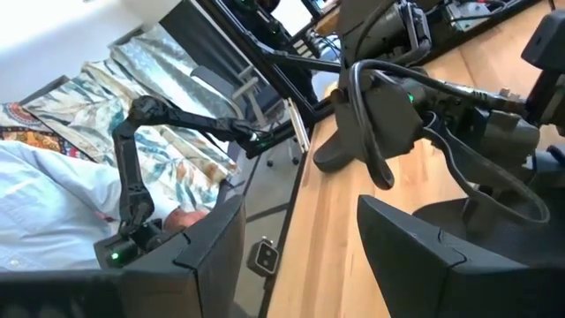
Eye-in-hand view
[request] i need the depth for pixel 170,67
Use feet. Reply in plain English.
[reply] 10.4 feet, roughly.
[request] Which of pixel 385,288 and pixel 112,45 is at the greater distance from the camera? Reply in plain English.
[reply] Pixel 112,45, I'd say.
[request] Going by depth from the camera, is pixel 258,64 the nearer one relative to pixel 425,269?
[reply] no
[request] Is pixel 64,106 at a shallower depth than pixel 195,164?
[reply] yes
